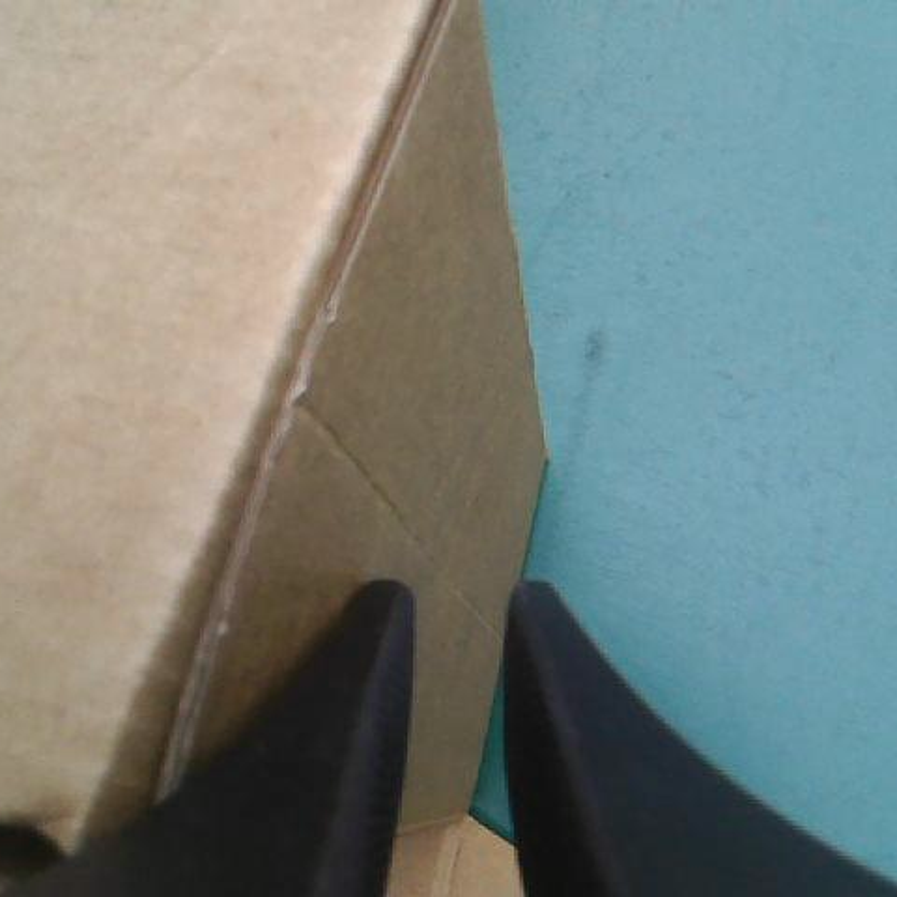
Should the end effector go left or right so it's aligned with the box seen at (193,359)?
left
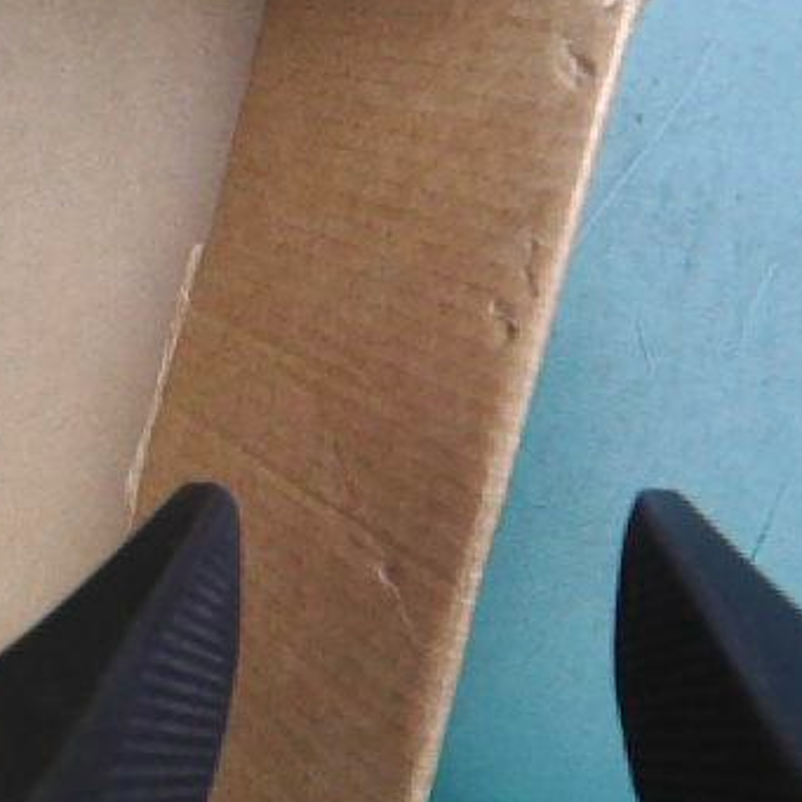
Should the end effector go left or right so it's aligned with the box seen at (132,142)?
left
